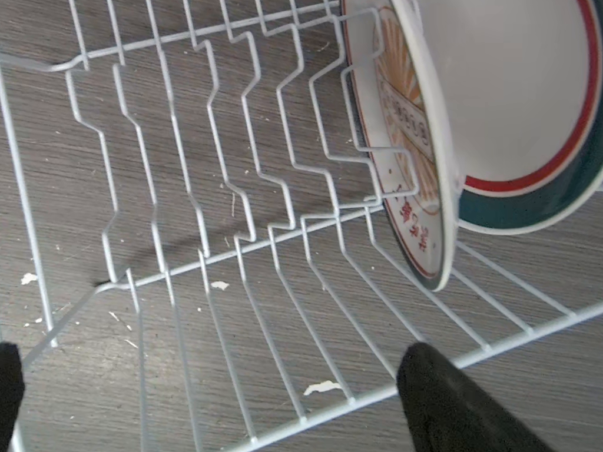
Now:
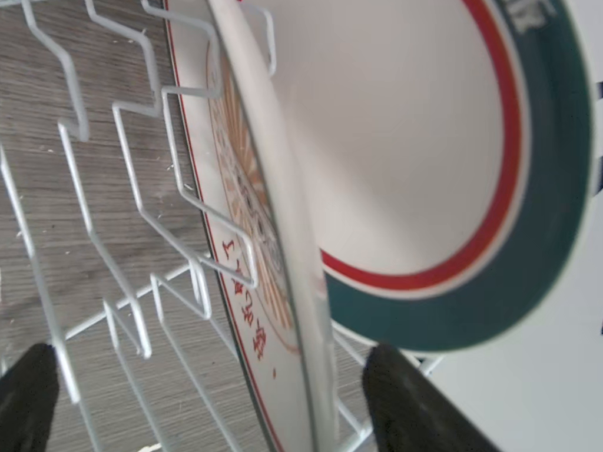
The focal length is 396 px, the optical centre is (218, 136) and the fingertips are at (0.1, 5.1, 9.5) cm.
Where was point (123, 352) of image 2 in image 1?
[316, 268]
